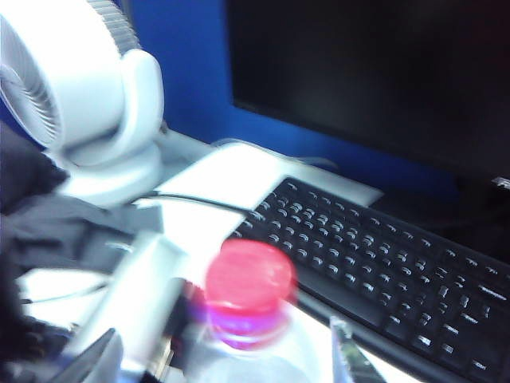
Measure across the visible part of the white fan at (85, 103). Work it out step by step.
True span ≈ 22.6 cm
Opposite edges: (5, 103), (162, 103)
Apparent span = 162 - 5 = 157 px
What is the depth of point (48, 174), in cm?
51.6
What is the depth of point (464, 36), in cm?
26.9
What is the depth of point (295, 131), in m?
0.589
